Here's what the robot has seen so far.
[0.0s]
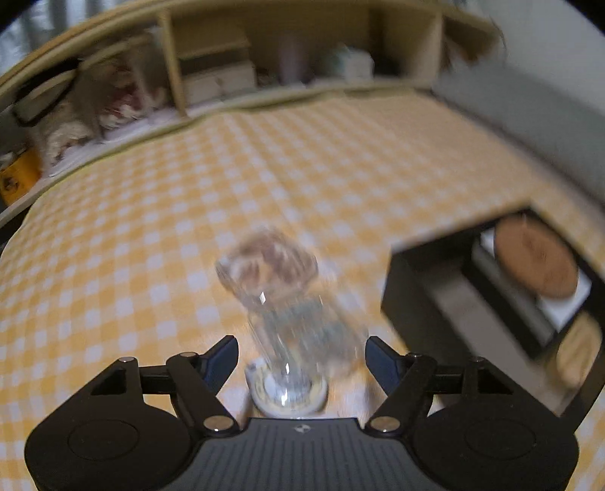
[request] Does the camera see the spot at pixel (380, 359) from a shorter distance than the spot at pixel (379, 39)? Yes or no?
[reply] yes
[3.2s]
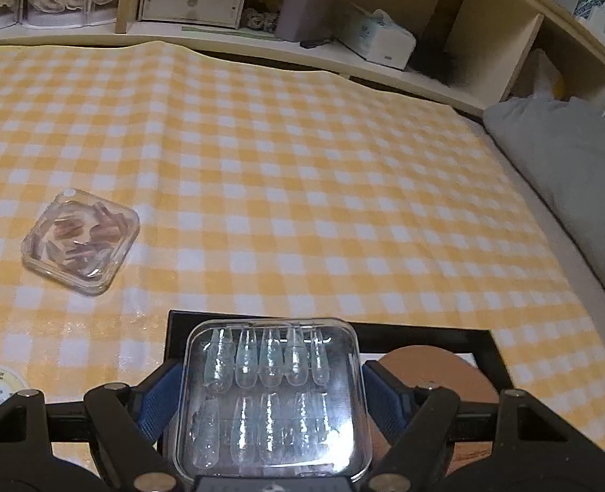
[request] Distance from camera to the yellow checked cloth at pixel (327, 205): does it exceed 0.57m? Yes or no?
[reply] no
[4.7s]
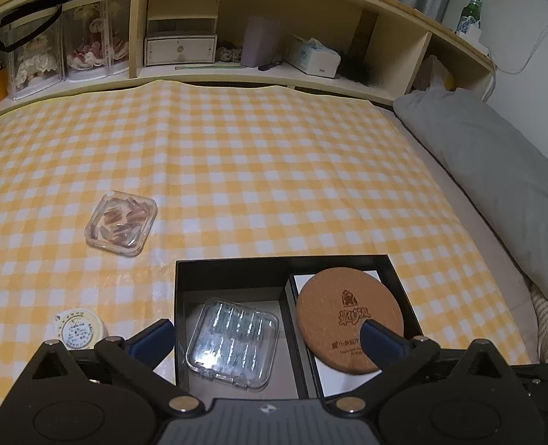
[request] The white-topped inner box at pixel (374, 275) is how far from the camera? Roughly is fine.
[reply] 0.26m.
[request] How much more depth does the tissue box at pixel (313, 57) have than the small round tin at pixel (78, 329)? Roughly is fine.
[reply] I'd say 0.44m.
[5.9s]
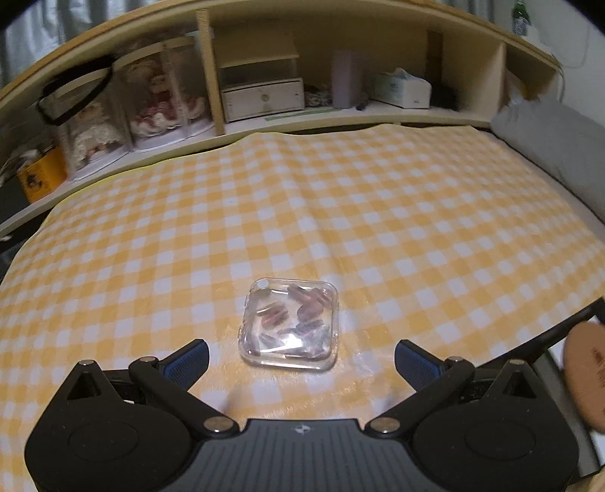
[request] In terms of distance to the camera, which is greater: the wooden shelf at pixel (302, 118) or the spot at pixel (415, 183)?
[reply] The wooden shelf at pixel (302, 118) is further.
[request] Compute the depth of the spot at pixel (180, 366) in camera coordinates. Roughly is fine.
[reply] Approximately 0.11m.
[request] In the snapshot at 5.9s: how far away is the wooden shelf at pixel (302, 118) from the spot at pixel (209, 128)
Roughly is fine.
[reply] Around 0.19m.
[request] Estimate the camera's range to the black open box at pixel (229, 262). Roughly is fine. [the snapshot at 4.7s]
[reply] That's 0.23m.
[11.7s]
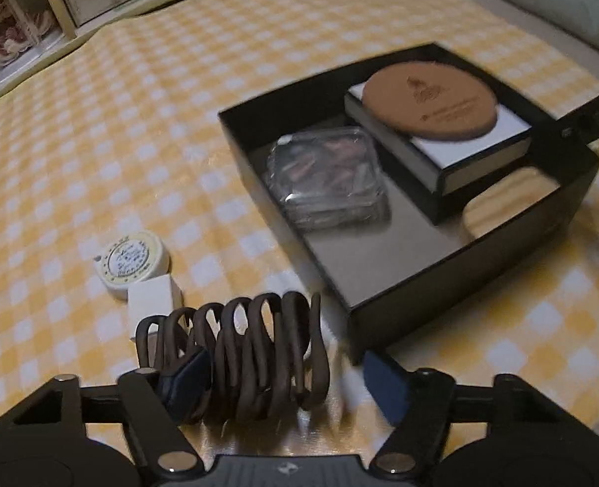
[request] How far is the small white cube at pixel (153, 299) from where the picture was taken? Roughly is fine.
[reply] Maybe 0.21m.
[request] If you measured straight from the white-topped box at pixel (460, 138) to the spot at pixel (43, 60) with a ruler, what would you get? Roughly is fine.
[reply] Looks like 0.66m.
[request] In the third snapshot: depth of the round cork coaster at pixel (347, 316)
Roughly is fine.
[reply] Depth: 0.21m.
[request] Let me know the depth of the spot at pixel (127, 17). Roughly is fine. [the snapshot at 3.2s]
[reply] Roughly 0.47m from the viewpoint.
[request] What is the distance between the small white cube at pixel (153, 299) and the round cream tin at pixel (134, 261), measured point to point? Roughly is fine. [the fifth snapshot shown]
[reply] Roughly 0.04m in a straight line.
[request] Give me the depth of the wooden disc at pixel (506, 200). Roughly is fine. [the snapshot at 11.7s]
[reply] Around 0.21m.
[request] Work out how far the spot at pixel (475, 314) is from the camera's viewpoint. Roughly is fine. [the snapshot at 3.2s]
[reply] The spot at pixel (475, 314) sits about 0.34m away.
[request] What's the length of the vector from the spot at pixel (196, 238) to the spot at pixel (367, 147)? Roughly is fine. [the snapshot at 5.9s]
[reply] Looks like 0.32m.
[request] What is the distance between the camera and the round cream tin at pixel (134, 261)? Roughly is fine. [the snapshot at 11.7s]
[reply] It's 0.24m away.
